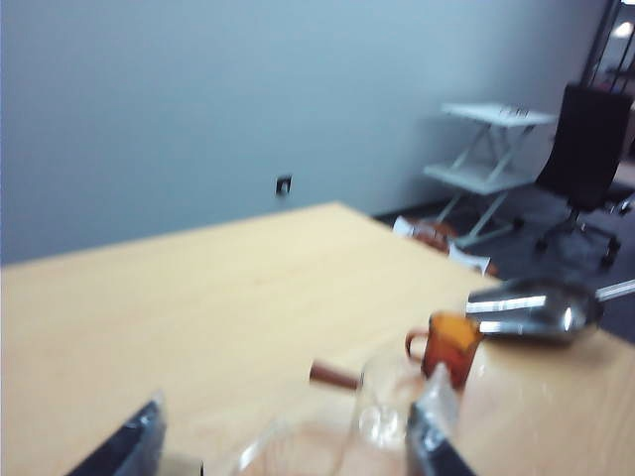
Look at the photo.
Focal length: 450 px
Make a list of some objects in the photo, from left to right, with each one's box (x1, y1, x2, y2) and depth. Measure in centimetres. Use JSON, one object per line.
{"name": "brown wooden handle", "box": [310, 361, 360, 391], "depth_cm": 41.4}
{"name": "amber glass mug", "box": [405, 311, 482, 389], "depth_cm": 46.4}
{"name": "brown wooden handle", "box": [405, 328, 429, 363], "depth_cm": 48.3}
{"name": "white folding table", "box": [424, 103, 557, 247], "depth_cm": 279.9}
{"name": "metal scoop", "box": [466, 278, 635, 342], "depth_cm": 61.4}
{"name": "black office chair", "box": [536, 85, 635, 265], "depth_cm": 263.3}

